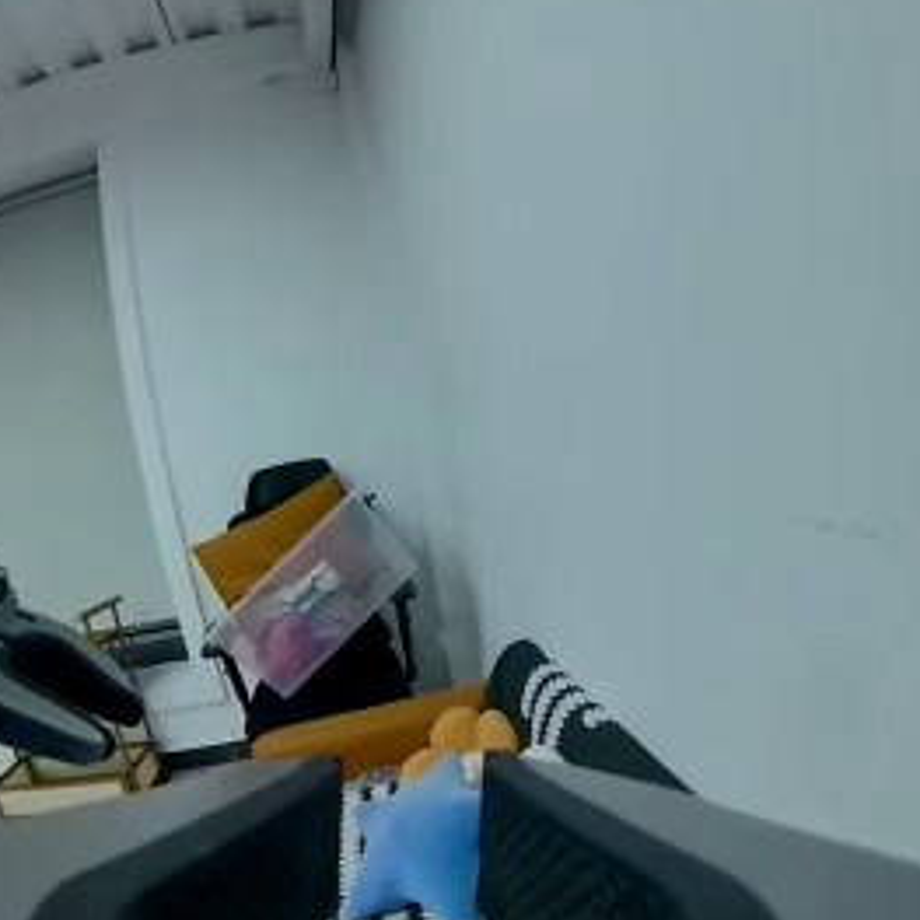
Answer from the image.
**Question:** Exceeds 0.8 meters in width: the plastic box?
(a) Yes
(b) No
**Answer:** (b) No

**Question:** When you look at this picture and think about how far things are from the camera, which would you say is nearer, the orange cushion at column 232, row 557 or the blue pillow?
(a) the orange cushion
(b) the blue pillow
**Answer:** (b) the blue pillow

**Question:** how long is the plastic box
(a) 0.6 meters
(b) 0.4 meters
**Answer:** (a) 0.6 meters

**Question:** Give me the depth of the plastic box.
(a) 1.5 meters
(b) 3.0 meters
(c) 2.1 meters
**Answer:** (a) 1.5 meters

